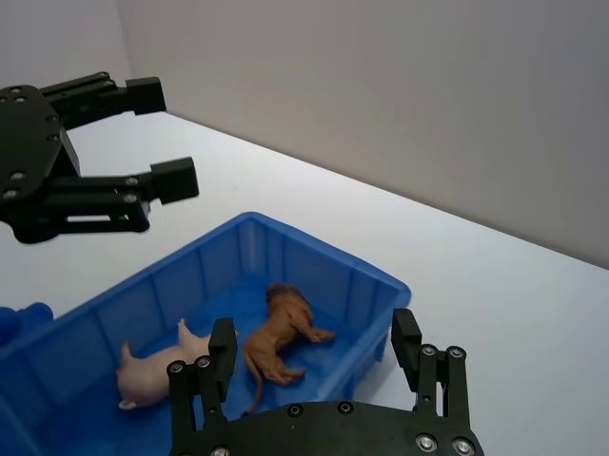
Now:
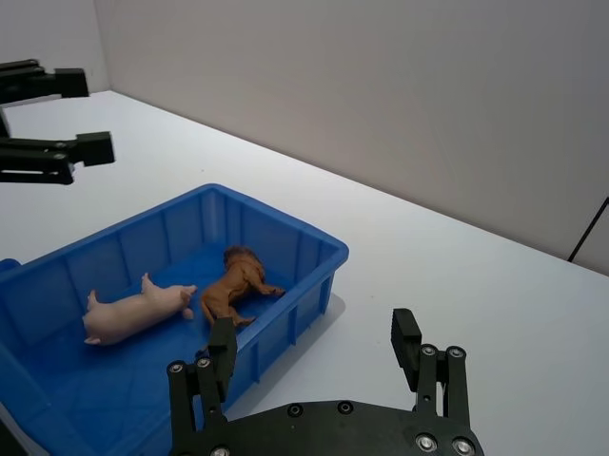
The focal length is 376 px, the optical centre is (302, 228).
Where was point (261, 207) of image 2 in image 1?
[306, 240]
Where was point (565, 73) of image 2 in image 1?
out of view
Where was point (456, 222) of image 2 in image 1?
[518, 242]
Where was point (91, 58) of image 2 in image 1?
[119, 72]
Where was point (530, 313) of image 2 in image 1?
out of view
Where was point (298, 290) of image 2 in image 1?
[359, 348]
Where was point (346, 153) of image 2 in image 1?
[390, 166]
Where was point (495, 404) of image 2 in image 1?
out of view
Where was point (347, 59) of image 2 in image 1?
[392, 64]
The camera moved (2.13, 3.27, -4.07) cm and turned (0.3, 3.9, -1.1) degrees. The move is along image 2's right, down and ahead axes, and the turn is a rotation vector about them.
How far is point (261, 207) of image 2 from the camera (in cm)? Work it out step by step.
Same point in image 1: (306, 240)
Lens distortion: small
Without the rotation = (306, 240) rotated by (-0.3, -3.9, 1.1) degrees = (280, 242)
Shift in y = 242 - 207 = 35 px
Pixels from centre = 242 - 228 = 14 px
Depth = (focal length * move down - pixels from centre * move ahead) / shift = (376 * 3.27 - 14 * (-4.07)) / 35 = (1229.52 - (-56.98)) / 35 = 1286.5 / 35 = 36.8 cm
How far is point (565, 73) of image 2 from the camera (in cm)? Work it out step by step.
Same point in image 1: out of view, so can't triangulate
Estimated depth ≈ 39.1 cm
